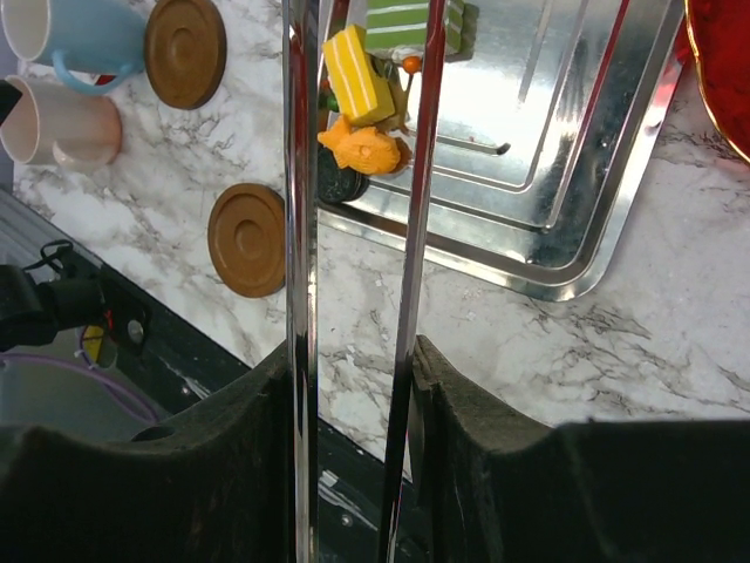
If the camera were rotated 180 degrees about its viewing axis, would the blue cup appear to the right of the gripper? yes
Seen from the camera, to align the gripper with the blue cup, should I move the gripper left or right? left
